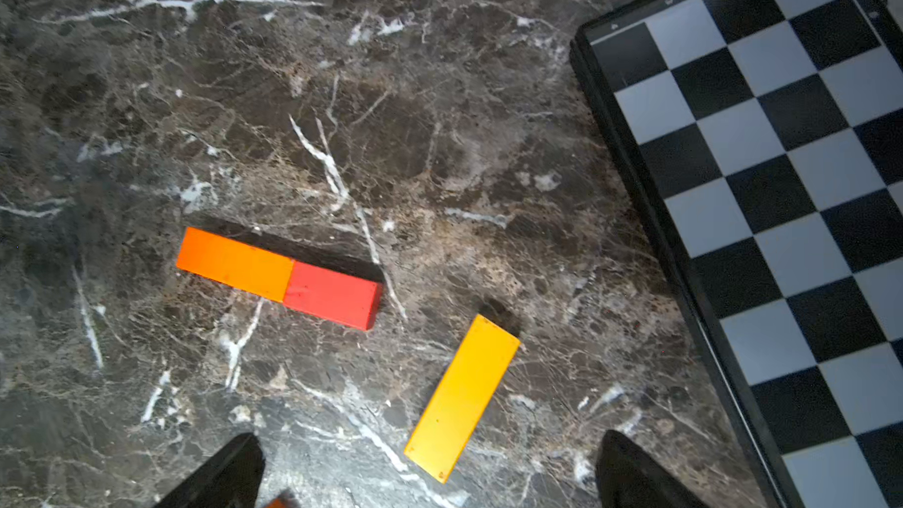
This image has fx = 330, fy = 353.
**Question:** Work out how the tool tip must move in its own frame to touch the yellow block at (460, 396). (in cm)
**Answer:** Shift 2.1 centimeters to the right, 7.1 centimeters down and 8.2 centimeters forward.

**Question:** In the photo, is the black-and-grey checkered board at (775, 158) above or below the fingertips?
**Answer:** The black-and-grey checkered board at (775, 158) appears above the fingertips in the photo.

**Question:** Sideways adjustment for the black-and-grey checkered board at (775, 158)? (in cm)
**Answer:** Something like 18.4 centimeters to the right.

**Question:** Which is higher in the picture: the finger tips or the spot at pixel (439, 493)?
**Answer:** The finger tips are higher in the picture.

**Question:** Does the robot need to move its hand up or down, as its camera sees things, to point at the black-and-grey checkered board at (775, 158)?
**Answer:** Move up in the image.

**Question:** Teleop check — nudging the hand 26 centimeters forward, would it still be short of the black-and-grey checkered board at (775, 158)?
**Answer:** no

